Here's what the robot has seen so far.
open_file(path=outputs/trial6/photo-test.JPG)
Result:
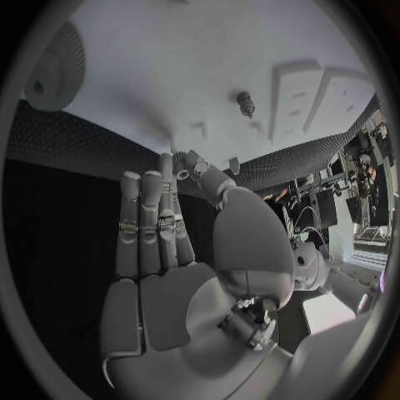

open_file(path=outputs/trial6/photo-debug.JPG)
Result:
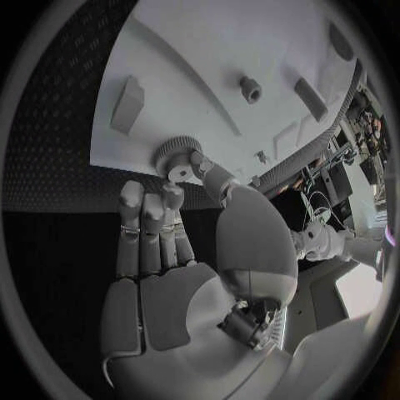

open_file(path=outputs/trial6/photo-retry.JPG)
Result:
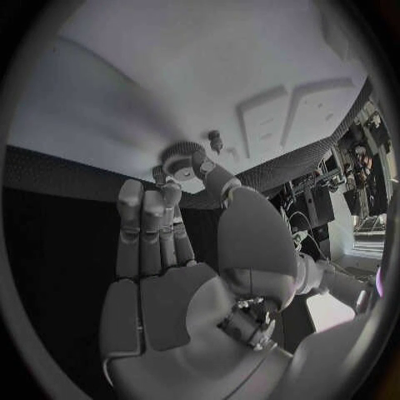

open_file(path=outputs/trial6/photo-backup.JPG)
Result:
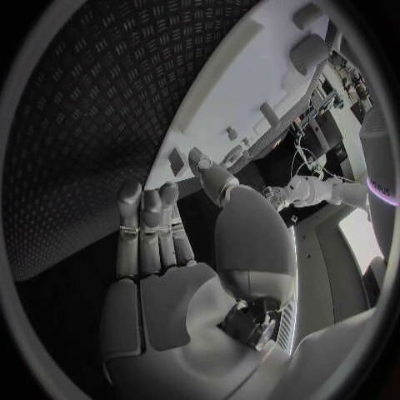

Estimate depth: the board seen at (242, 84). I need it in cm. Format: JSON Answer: {"value_cm": 8.1}
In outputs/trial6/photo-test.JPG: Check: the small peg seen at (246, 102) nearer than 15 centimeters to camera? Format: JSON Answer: {"value": true}
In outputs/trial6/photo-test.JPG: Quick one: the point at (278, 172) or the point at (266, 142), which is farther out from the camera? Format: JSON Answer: {"value": "point at (278, 172)"}
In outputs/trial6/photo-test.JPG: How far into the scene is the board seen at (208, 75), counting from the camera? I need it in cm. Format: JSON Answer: {"value_cm": 6.8}
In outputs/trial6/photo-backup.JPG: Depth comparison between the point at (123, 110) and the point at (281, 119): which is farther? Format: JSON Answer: {"value": "point at (281, 119)"}
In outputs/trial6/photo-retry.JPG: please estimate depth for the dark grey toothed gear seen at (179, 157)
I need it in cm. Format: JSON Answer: {"value_cm": 12.5}
